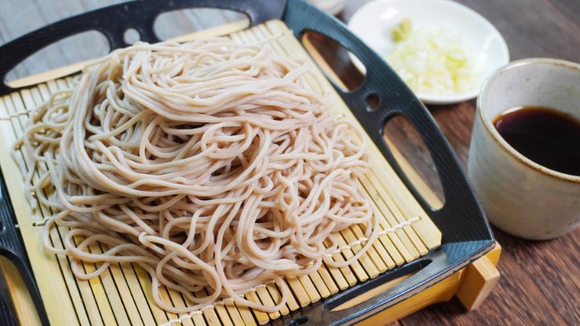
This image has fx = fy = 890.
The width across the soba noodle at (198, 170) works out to 17 cm.
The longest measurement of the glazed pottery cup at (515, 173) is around 9 cm.
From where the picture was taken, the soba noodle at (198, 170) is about 43 cm away.
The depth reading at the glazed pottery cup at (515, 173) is 45 cm.
